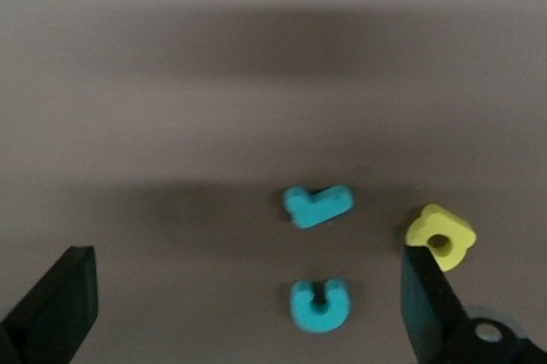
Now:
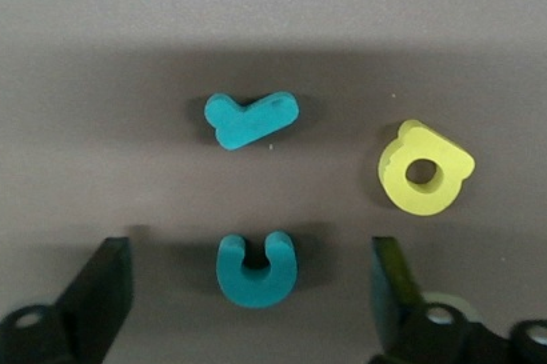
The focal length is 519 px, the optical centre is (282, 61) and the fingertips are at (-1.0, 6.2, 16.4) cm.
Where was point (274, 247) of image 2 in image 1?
[332, 289]
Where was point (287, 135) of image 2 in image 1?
[343, 217]
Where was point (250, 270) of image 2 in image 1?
[315, 305]
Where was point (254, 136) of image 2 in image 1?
[320, 219]
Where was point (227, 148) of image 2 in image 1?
[301, 227]
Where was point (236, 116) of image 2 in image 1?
[309, 206]
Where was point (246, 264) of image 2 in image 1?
[313, 301]
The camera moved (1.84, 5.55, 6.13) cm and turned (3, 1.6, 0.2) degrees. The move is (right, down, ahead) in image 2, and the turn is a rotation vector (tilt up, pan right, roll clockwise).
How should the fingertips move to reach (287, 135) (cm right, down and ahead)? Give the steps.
Same point in image 1: (343, 217)
Lens distortion: small
Without the rotation = (343, 217) rotated by (-3, -1.6, -0.2) degrees = (330, 246)
Disparity in y = 246 - 135 = 111 px
Pixels from centre = 246 - 61 = 185 px
Depth = (focal length * move down - pixels from centre * move ahead) / disparity = (519 * 5.55 - 185 * 6.13) / 111 = (2880.45 - 1134.05) / 111 = 1746.4 / 111 = 15.7 cm
Right of the camera = (x - centre x) * depth / focal length = (287 - 282) * 15.7 / 519 = 0.2 cm
Down from the camera = (y - centre y) * depth / focal length = (135 - 61) * 15.7 / 519 = 2.2 cm
Offset = (right, down, depth) - fingertips = (0.2, 2.2, 15.7) - (-1.0, 6.2, 16.4) = (1.2, -4.0, -0.7) cm
Between the fingers? no
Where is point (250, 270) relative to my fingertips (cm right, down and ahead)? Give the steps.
Same point in image 1: (315, 305)
Lens distortion: small
Without the rotation = (315, 305) rotated by (-3, -1.6, -0.2) degrees = (302, 339)
Disparity in y = 339 - 270 = 69 px
Pixels from centre = 339 - 61 = 278 px
Depth = (focal length * move down - pixels from centre * move ahead) / disparity = (519 * 5.55 - 278 * 6.13) / 69 = (2880.45 - 1704.14) / 69 = 1176.31 / 69 = 17.0 cm
Right of the camera = (x - centre x) * depth / focal length = (250 - 282) * 17.0 / 519 = -1.0 cm
Down from the camera = (y - centre y) * depth / focal length = (270 - 61) * 17.0 / 519 = 6.8 cm
Offset = (right, down, depth) - fingertips = (-1.0, 6.8, 17.0) - (-1.0, 6.2, 16.4) = (0.0, 0.6, 0.6) cm
Between the fingers? maybe
